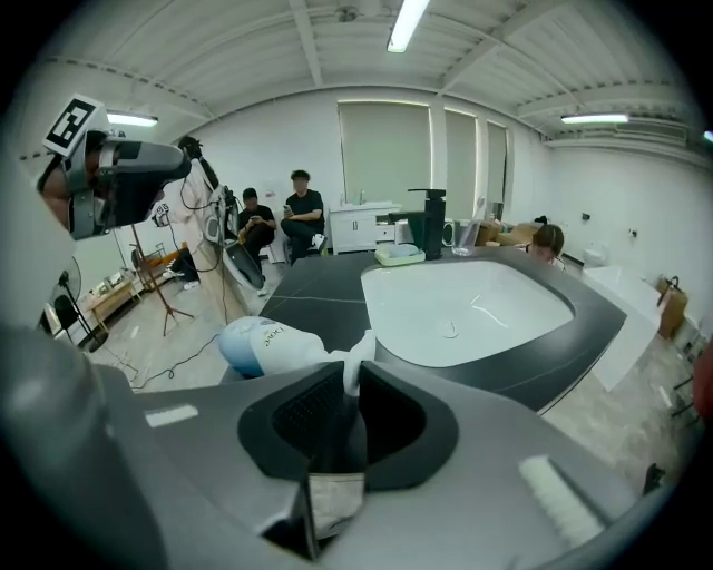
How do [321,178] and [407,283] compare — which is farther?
[321,178]

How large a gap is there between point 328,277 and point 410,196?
2.807 metres

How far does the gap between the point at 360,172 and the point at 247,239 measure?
1.938 m

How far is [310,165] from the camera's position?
2283 mm

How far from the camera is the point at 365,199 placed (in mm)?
2602

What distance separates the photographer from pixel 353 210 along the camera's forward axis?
84.92 inches

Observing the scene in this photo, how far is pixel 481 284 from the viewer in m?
0.325

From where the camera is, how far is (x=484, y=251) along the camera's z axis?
1.577 feet

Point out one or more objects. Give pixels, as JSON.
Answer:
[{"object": "white sink", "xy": [468, 306]}, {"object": "bottle", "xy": [262, 346]}]

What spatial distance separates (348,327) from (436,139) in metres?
3.199

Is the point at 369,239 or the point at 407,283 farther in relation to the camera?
the point at 369,239

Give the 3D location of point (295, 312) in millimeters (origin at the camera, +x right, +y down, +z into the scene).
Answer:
(-96, 56, 270)

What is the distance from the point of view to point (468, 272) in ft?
1.235

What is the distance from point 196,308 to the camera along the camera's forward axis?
155.7 cm

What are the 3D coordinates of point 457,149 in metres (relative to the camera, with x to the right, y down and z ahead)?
(1.768, -2.195, 2.197)

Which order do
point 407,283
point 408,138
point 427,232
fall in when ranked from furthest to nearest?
1. point 408,138
2. point 427,232
3. point 407,283

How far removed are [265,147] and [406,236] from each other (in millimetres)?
2703

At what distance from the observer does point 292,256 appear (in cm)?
183.2
